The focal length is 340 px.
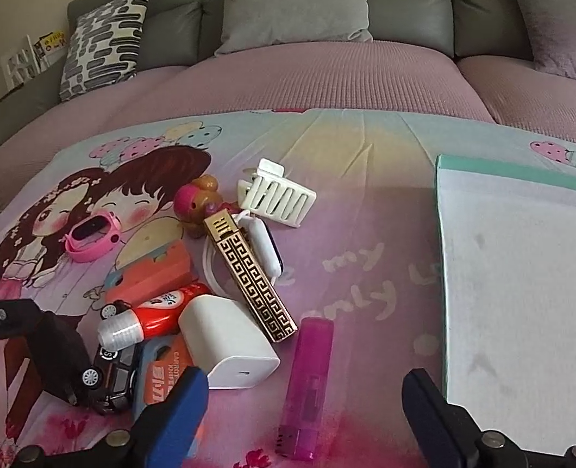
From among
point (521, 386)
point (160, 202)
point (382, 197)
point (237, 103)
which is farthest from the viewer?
point (237, 103)

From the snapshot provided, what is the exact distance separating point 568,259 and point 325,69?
1.651 ft

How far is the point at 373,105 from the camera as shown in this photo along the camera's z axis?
43.9cm

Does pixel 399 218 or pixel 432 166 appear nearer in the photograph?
pixel 399 218

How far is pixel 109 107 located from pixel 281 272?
0.800 meters

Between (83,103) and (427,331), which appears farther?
(83,103)

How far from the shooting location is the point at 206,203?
253 mm

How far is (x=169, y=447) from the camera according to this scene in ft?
0.232

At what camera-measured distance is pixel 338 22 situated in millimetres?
708

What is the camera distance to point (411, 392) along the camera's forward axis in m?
0.094

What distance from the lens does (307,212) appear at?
26.4 centimetres

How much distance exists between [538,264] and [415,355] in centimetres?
11.8

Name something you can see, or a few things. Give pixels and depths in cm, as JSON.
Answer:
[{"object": "purple lighter", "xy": [308, 383], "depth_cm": 15.7}]

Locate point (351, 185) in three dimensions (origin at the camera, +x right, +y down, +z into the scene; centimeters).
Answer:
(5.4, -4.2, 27.9)

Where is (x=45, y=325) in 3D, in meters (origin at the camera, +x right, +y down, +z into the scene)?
(-0.160, 0.053, 0.172)

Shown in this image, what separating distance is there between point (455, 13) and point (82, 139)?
3.394 ft

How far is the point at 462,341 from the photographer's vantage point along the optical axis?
0.530 feet

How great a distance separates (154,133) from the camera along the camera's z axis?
0.442 m
